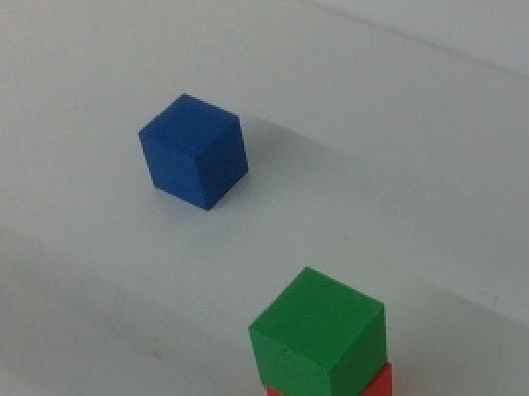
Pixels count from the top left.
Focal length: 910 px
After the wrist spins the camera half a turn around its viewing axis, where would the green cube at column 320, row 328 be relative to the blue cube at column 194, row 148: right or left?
Left
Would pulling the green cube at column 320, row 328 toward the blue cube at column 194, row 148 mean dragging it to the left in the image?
Yes
